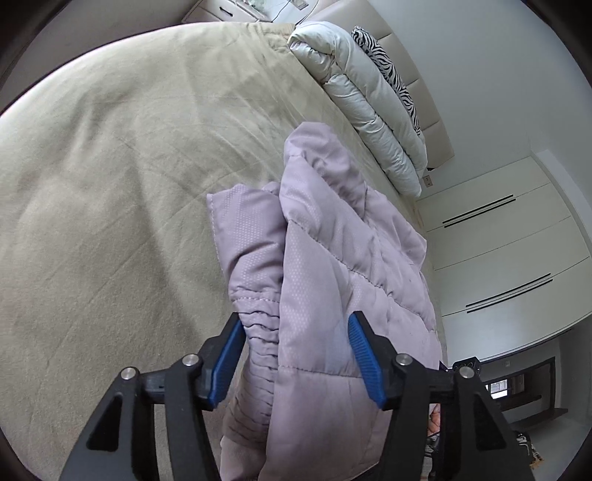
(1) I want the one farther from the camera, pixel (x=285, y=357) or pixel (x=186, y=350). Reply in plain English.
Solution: Measured from the camera, the farther of pixel (x=285, y=357) and pixel (x=186, y=350) is pixel (x=186, y=350).
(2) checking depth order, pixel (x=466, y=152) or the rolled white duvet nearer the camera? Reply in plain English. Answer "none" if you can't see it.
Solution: Comparing how far pixel (x=466, y=152) and the rolled white duvet are from the camera, the nearer is the rolled white duvet.
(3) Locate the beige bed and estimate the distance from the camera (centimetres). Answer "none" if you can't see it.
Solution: (x=111, y=185), 11 centimetres
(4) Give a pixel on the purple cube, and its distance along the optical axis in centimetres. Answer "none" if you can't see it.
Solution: none
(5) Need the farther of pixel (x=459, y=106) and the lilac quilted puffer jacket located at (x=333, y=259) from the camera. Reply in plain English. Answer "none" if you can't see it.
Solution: Between pixel (x=459, y=106) and the lilac quilted puffer jacket located at (x=333, y=259), the one lying at greater depth is pixel (x=459, y=106).
